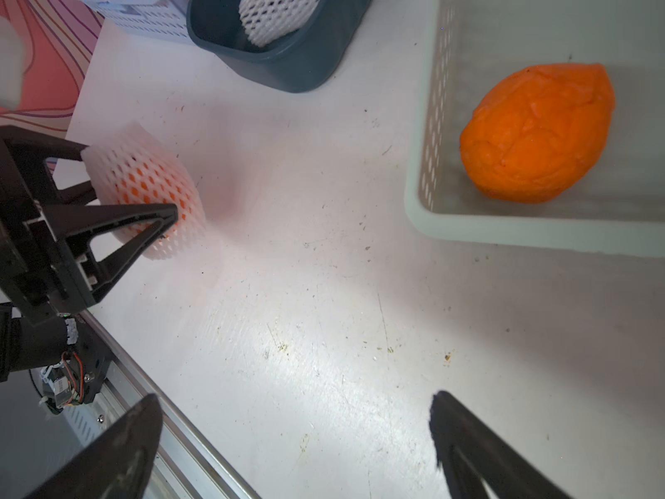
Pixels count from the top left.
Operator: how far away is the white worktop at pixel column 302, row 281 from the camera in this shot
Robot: approximately 25.1cm
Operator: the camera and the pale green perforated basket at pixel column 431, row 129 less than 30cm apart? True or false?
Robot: true
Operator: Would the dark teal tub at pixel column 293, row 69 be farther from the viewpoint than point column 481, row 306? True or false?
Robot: true
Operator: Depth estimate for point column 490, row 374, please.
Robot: approximately 19.7cm
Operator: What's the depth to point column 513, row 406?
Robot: approximately 19.0cm
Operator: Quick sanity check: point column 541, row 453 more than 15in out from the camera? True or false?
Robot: false
